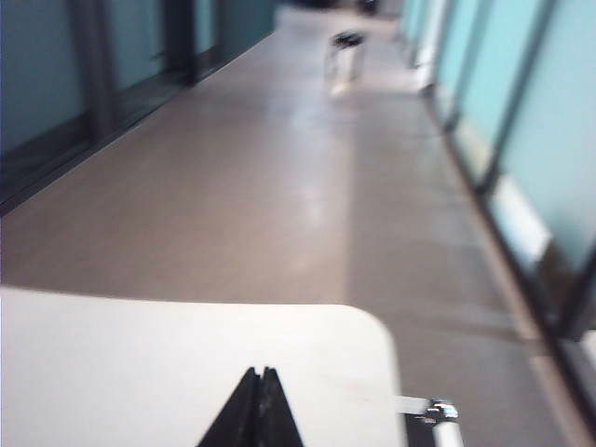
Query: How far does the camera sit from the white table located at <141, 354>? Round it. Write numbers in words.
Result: Thirty-seven centimetres.
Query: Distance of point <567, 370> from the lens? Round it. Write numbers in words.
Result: One hundred thirty-four centimetres.
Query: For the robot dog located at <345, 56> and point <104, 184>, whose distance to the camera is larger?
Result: The robot dog located at <345, 56>.
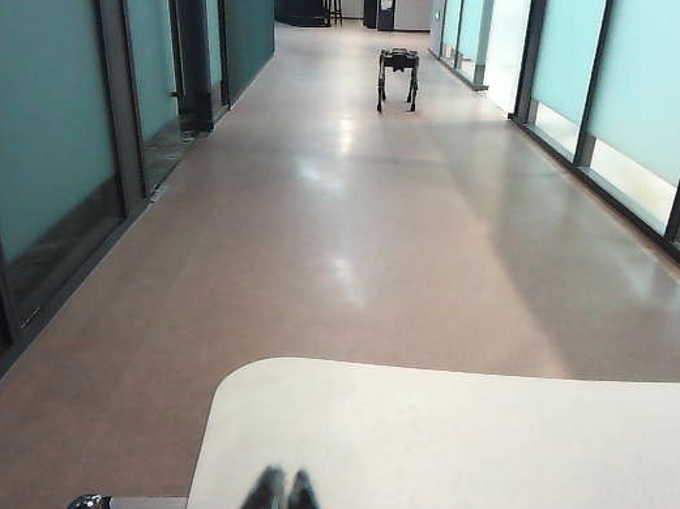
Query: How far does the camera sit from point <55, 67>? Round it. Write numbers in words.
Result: Two hundred four centimetres.
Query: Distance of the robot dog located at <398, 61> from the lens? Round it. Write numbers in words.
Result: Five hundred twenty-two centimetres.
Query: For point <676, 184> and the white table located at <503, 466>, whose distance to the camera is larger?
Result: Point <676, 184>.
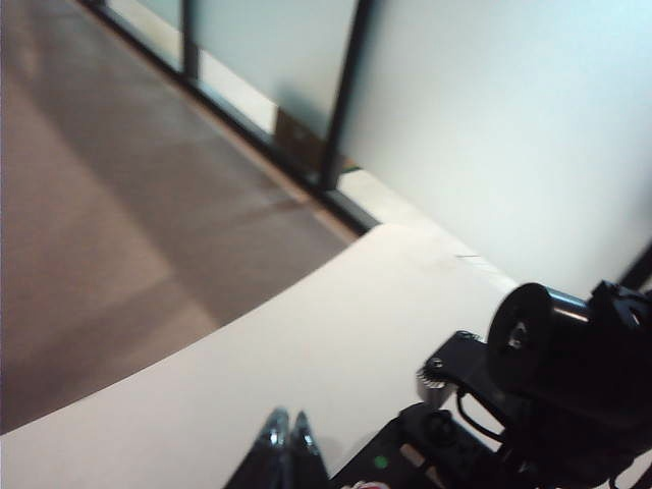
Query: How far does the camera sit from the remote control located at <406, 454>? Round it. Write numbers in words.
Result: Thirty-seven centimetres.
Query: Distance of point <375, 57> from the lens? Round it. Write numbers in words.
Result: One hundred fifty-six centimetres.
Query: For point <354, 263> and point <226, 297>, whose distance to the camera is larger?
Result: Point <226, 297>.
